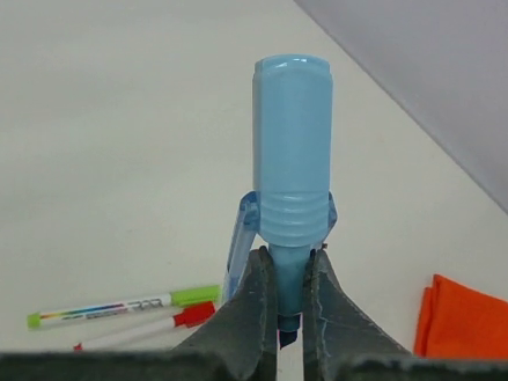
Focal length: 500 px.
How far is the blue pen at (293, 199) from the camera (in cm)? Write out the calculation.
Real size ~ 2.3 cm
Edge pixels: (248, 193), (332, 205)
Size in the image = sqrt((332 - 248)**2 + (205 - 193)**2) = 85 px
Depth = focal length * real size / size in the image = 500 * 2.3 / 85 = 13.5 cm
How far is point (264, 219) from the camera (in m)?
0.13
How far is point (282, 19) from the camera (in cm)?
73.4
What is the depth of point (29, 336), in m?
0.34
